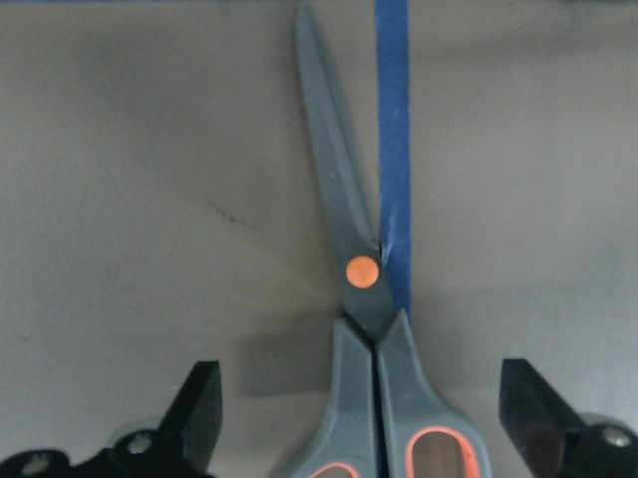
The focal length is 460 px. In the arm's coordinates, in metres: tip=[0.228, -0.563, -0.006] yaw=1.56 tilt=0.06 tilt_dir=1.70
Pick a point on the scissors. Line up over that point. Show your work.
Scissors: at (384, 405)
Where the gripper would land: (357, 405)
Offset right in the picture ≈ 0.007 m
Offset up in the picture ≈ 0.006 m
Picture right, in the arm's axes = (cos(yaw), sin(yaw)) = (cos(1.56), sin(1.56)) = (0.011, 1.000)
Picture up, in the arm's axes = (-sin(yaw), cos(yaw)) = (-1.000, 0.011)
Move = offset right * picture right + offset up * picture up = 0.007 * (0.011, 1.000) + 0.006 * (-1.000, 0.011) = (-0.006, 0.007) m
New position = tip + move = (0.228, -0.563) + (-0.006, 0.007) = (0.222, -0.556) m
Distance to move = sqrt((-0.006)^2 + 0.007^2) = 0.009 m
Lined up to begin with (within 0.02 m)? 0.009 < 0.02, so yes
